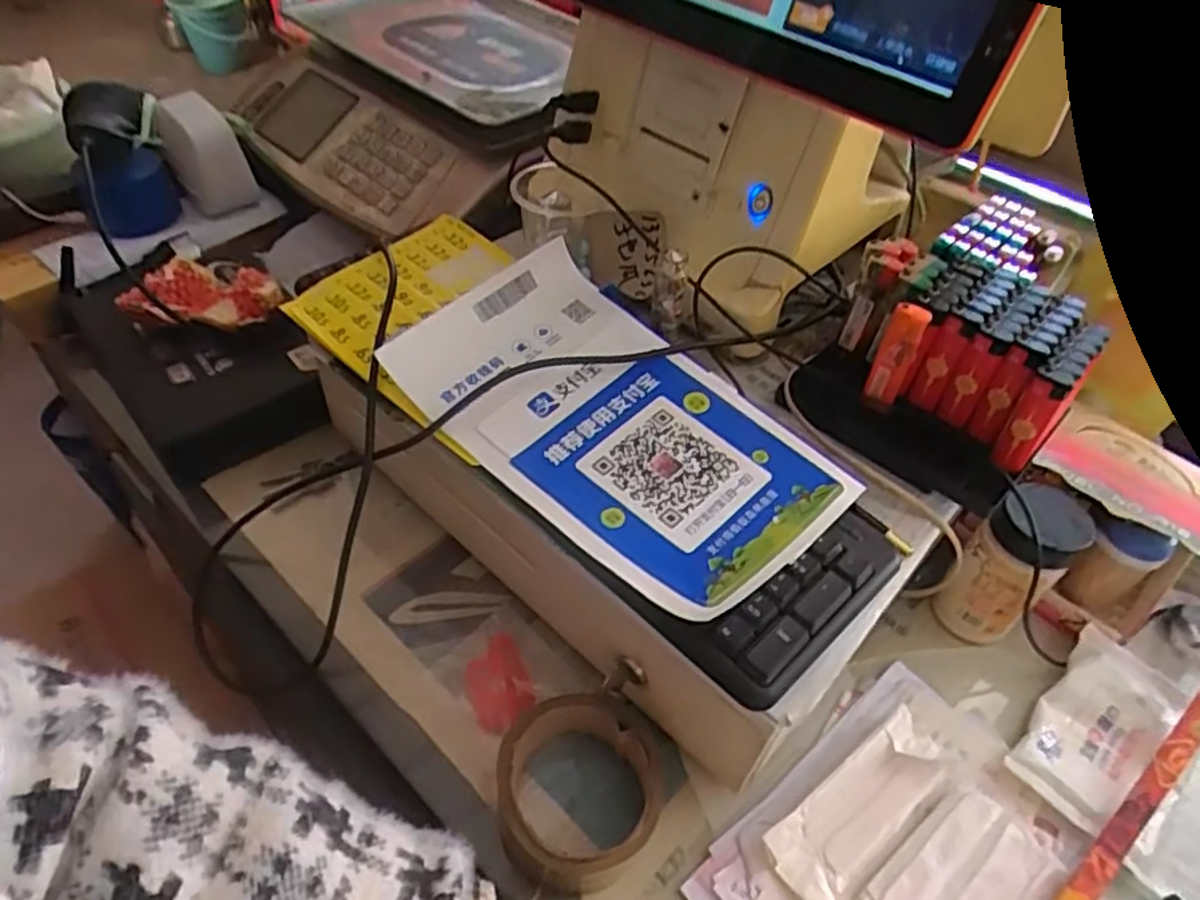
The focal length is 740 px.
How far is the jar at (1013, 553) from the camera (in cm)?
48.1
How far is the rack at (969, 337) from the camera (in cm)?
49.5
